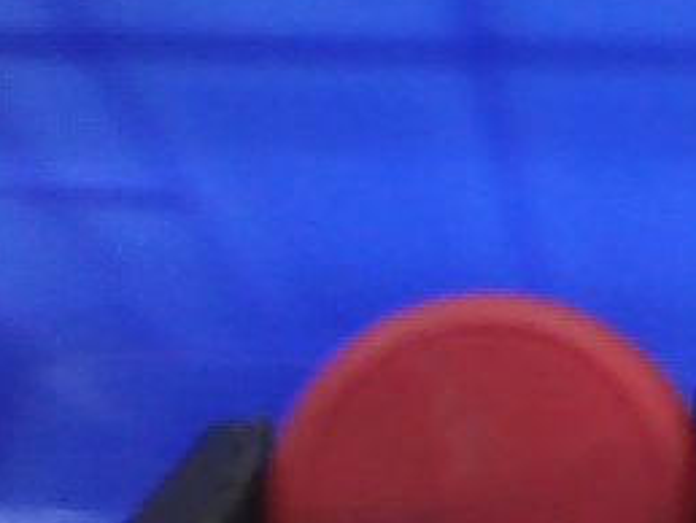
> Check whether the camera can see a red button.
yes
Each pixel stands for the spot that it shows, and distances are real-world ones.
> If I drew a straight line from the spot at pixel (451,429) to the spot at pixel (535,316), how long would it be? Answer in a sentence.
The distance separating the spot at pixel (451,429) and the spot at pixel (535,316) is roughly 0.012m.
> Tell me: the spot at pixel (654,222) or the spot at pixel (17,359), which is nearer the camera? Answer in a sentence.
Comparing the spot at pixel (654,222) with the spot at pixel (17,359), the nearer to the camera is the spot at pixel (654,222).
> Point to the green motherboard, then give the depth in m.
I can't spot any green motherboard.
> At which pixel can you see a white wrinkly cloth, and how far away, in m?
No white wrinkly cloth in view, so I can't say.
